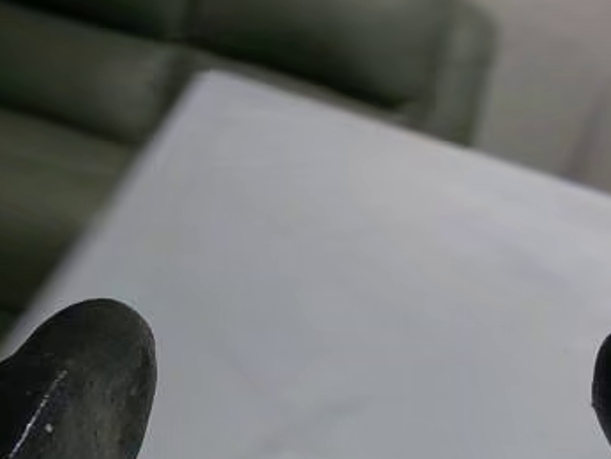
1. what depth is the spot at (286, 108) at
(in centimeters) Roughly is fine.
73 cm
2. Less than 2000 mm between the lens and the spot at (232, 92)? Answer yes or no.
yes
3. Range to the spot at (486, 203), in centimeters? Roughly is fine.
70 cm
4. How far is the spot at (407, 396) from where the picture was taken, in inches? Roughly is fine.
12 in
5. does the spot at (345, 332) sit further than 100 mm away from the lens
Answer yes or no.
yes
